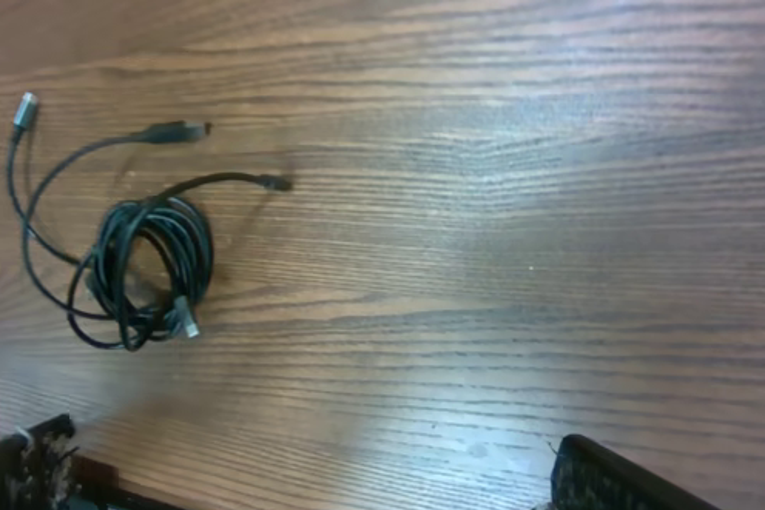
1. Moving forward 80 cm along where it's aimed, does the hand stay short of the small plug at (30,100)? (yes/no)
No
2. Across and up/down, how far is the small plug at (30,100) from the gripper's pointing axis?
Left by 232 mm, up by 32 mm
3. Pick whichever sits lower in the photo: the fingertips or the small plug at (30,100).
The fingertips
